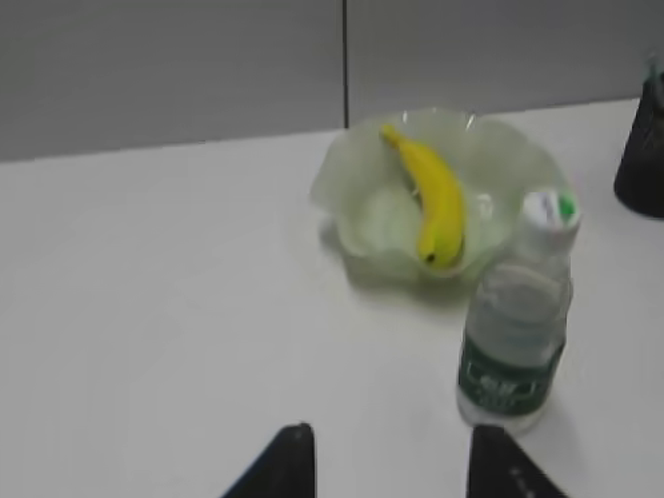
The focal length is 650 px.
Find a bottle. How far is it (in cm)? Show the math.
Position in the image: (514, 343)
Edges: (471, 303), (566, 318)
Size in the image = sqrt((566 - 471)^2 + (318 - 303)^2) = 96 px
Real size ≈ 5.3 cm
Depth = focal length * real size / size in the image = 650 * 5.3 / 96 = 35.9 cm
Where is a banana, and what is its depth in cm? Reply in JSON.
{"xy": [439, 240], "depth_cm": 49.2}
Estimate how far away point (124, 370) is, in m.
0.48
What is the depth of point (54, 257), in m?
0.56
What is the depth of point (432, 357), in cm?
48.5
